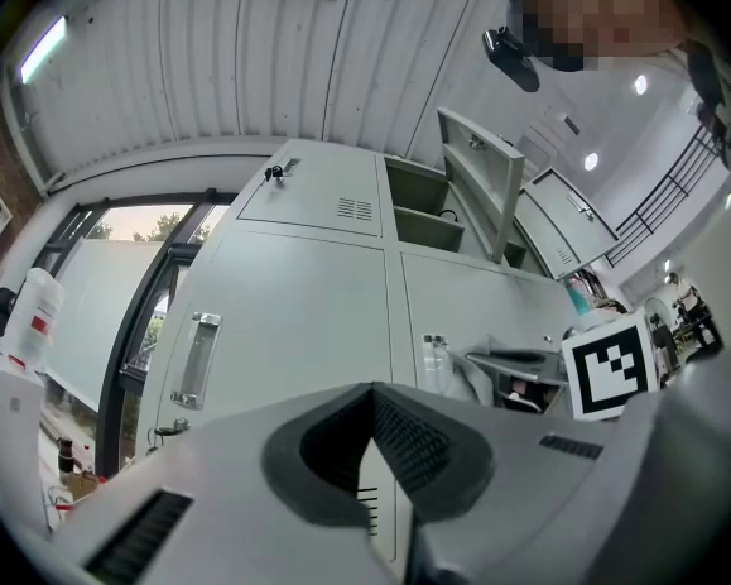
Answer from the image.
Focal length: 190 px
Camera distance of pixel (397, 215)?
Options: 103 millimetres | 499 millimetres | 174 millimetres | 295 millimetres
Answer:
499 millimetres
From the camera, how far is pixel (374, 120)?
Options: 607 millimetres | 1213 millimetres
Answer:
1213 millimetres
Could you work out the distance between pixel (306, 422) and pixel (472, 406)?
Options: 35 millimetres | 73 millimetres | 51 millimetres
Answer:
73 millimetres
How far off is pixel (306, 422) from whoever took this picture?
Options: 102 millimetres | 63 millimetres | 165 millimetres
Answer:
63 millimetres
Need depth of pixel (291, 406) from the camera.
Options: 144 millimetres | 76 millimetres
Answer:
76 millimetres
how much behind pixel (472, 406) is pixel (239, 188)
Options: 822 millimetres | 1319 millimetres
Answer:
1319 millimetres
